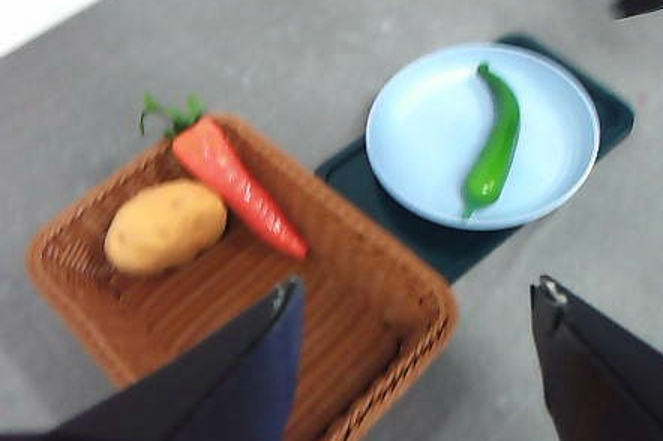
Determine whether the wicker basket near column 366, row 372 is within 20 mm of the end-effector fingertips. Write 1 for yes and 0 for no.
0
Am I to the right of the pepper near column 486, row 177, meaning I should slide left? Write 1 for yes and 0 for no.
0
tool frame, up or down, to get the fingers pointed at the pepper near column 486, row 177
down
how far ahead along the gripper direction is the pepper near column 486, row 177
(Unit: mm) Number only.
416
